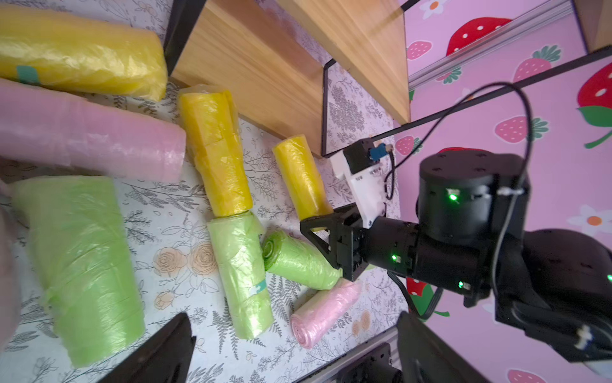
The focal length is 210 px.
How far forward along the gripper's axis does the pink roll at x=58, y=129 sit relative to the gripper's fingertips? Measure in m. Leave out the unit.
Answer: 0.105
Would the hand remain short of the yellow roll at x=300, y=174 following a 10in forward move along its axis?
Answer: No.
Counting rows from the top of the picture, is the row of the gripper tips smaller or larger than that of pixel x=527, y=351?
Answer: Smaller.
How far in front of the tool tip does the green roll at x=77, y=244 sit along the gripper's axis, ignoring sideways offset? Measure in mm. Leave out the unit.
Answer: 68
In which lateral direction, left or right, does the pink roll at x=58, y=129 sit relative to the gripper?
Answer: left
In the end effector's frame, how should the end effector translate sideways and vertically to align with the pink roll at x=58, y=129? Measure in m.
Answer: left: 0.182 and up: 0.059
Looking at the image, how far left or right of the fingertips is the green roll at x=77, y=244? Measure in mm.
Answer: left: 168
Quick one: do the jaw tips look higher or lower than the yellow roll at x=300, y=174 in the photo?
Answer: Lower.
